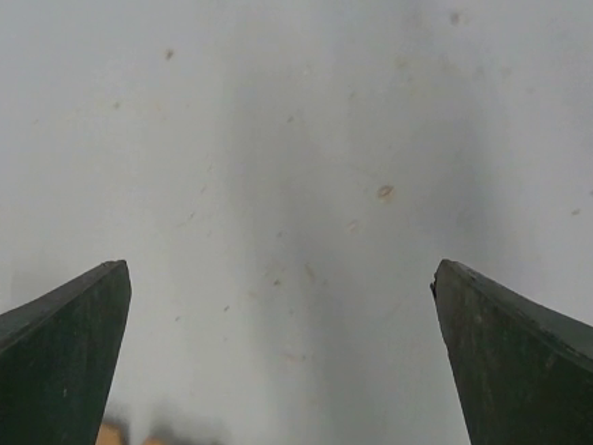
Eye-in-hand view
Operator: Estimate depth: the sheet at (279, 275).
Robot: Maybe 0.328 m.
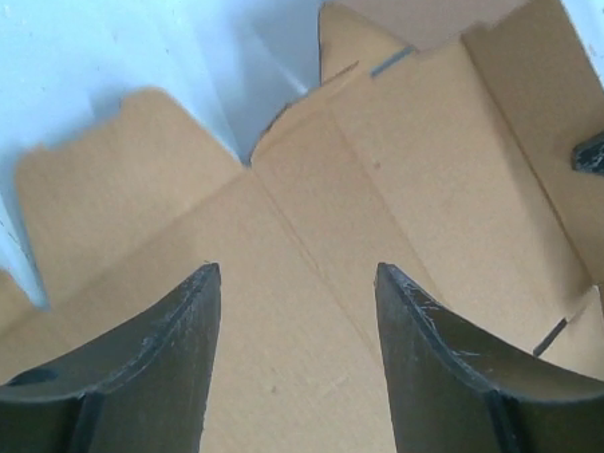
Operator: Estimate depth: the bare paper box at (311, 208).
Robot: Maybe 0.229 m.
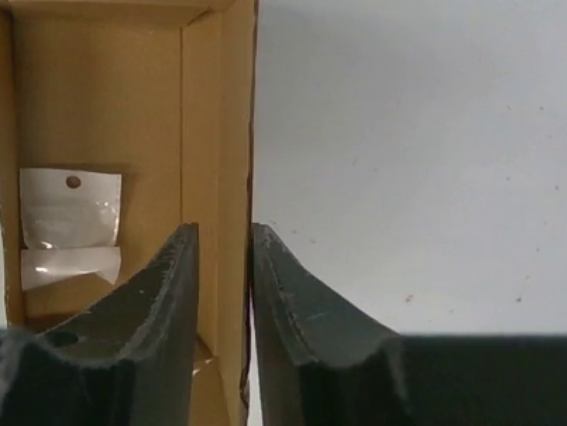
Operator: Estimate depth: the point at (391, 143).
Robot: Maybe 0.375 m.
